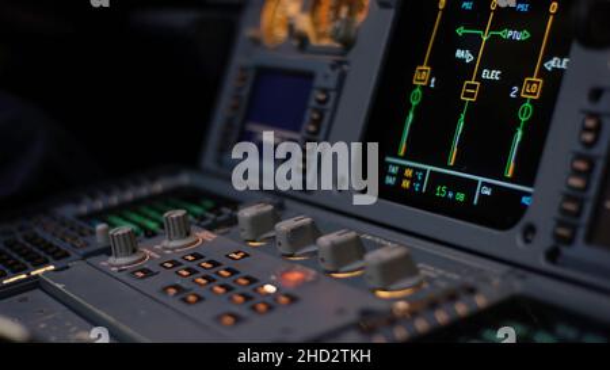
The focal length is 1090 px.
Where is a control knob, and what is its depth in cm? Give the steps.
Pixel: (296, 236)
Edge pixels: (275, 244), (317, 229)
Span in pixels = sqrt((317 - 275)^2 + (244 - 229)^2) = 45 px
Physical span: about 2.9 cm
Distance = focal length * physical span / span in pixels = 1090 * 2.9 / 45 = 70.2 cm
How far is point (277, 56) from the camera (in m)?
0.88
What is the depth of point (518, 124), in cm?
69.2
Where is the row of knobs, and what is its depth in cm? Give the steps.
Pixel: (331, 248)
Edge pixels: (237, 216), (420, 279)
Span in pixels = sqrt((420 - 237)^2 + (279 - 216)^2) = 194 px
Physical span: about 12.0 cm
Distance = focal length * physical span / span in pixels = 1090 * 12.0 / 194 = 67.4 cm
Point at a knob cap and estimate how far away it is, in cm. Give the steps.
Pixel: (391, 269)
Edge pixels: (365, 264), (420, 275)
Span in pixels = sqrt((420 - 365)^2 + (275 - 264)^2) = 56 px
Physical span: about 3.3 cm
Distance = focal length * physical span / span in pixels = 1090 * 3.3 / 56 = 64.2 cm
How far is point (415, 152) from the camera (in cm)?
74.5
